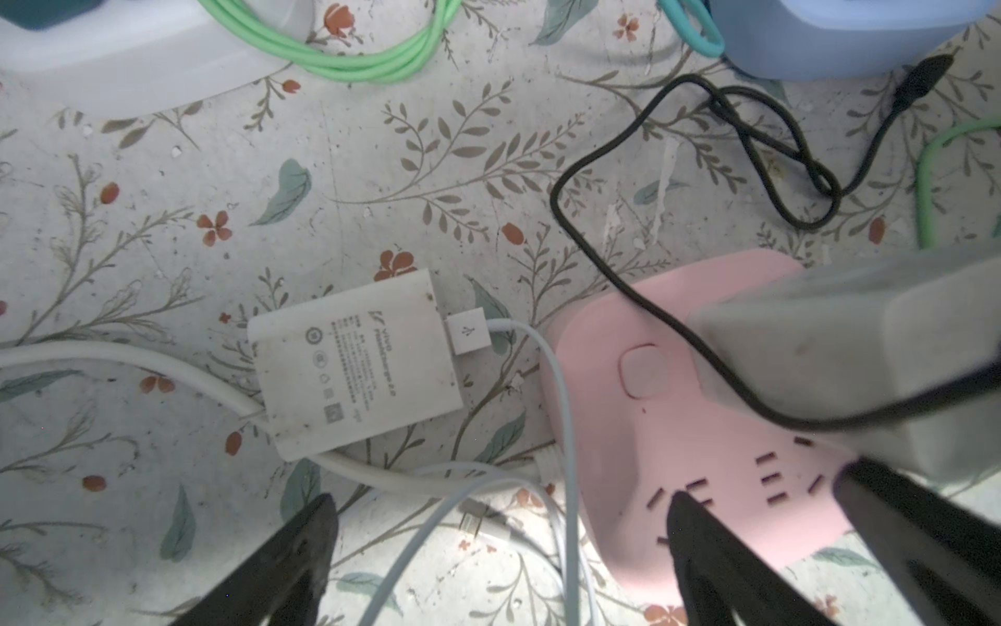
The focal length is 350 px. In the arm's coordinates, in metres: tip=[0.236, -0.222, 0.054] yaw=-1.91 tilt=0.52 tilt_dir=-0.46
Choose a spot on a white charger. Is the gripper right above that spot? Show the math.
White charger: at (357, 363)
Going straight down, the gripper lands at: (489, 456)
Error right in the picture ≈ -0.043 m
Error up in the picture ≈ 0.037 m
Picture right, in the arm's axes = (cos(yaw), sin(yaw)) = (cos(-1.91), sin(-1.91)) = (-0.333, -0.943)
Picture up, in the arm's axes = (-sin(yaw), cos(yaw)) = (0.943, -0.333)
Move = error right × picture right + error up × picture up = -0.043 × (-0.333, -0.943) + 0.037 × (0.943, -0.333) = (0.049, 0.028) m
Goal = tip + move = (0.236, -0.222) + (0.049, 0.028) = (0.285, -0.194) m
Distance to move = √(0.049² + 0.028²) = 0.056 m
Lined up (within 0.02 m)? 0.056 ≥ 0.02, so no
